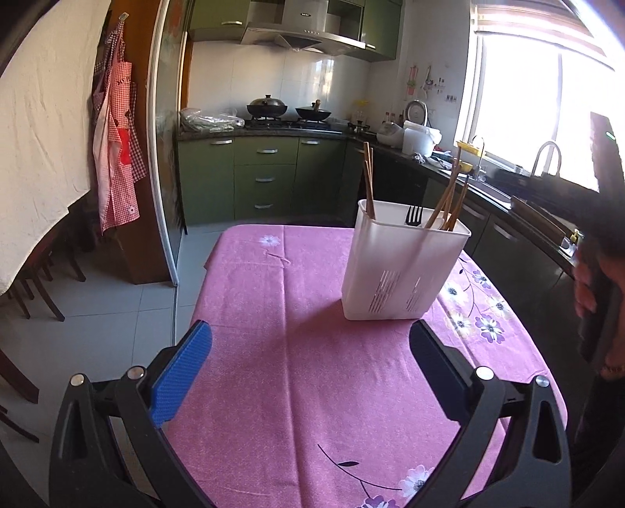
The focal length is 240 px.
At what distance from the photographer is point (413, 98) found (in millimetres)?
1587

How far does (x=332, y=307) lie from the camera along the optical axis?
347 millimetres

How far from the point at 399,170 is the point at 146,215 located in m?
1.40

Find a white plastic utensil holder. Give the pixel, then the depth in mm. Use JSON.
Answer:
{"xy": [402, 269], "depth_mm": 272}

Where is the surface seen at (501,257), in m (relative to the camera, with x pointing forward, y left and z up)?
(0.746, -0.775, -0.006)

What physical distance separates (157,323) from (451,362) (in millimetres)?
1329

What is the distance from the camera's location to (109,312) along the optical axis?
1006 mm

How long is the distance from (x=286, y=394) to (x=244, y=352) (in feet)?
0.24

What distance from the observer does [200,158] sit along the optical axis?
4.741 feet

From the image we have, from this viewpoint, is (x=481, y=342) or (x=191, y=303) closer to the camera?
(x=481, y=342)

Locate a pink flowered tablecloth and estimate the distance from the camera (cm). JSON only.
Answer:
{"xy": [297, 352], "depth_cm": 27.8}

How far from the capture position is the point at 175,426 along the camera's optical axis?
17.2 cm

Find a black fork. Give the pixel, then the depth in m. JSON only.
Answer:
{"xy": [414, 216], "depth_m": 0.296}

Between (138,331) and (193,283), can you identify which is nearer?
(138,331)

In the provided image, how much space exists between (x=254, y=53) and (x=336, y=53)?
74.8cm

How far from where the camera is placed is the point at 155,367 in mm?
68

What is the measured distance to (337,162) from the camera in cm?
182.2

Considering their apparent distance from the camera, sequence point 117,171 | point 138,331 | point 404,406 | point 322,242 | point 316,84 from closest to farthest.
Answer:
point 404,406, point 322,242, point 117,171, point 138,331, point 316,84

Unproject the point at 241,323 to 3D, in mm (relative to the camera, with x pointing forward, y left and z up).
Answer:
(304, 91, -89)

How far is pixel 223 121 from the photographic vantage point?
1429 mm
